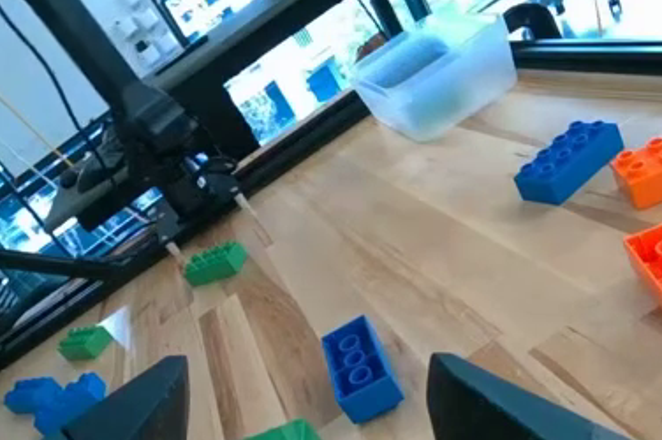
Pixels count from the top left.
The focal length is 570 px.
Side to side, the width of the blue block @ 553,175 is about 3.4 centimeters.
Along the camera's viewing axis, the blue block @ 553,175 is 37.2 centimeters out.
